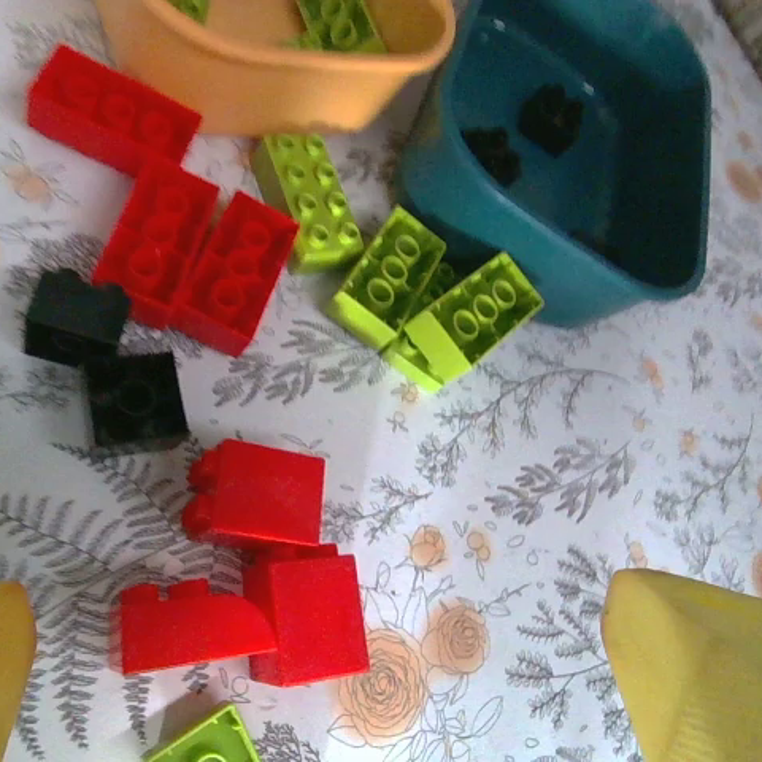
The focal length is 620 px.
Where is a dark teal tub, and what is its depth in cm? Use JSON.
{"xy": [602, 221], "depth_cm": 38.9}
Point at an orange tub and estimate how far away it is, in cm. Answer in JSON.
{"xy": [227, 67], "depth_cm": 24.1}
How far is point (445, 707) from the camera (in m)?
0.242
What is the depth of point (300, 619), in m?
0.199
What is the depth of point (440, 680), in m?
0.245
